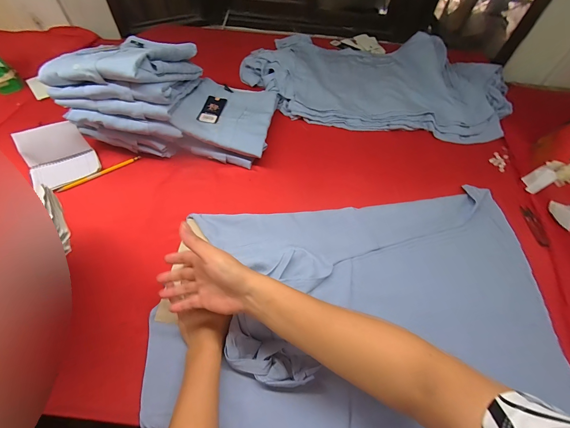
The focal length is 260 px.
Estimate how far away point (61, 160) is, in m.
0.54
